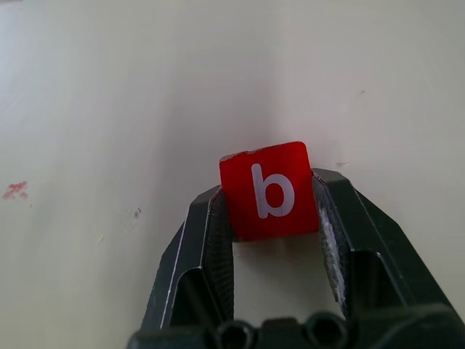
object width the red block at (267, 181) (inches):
1.2
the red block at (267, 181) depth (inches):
3.9
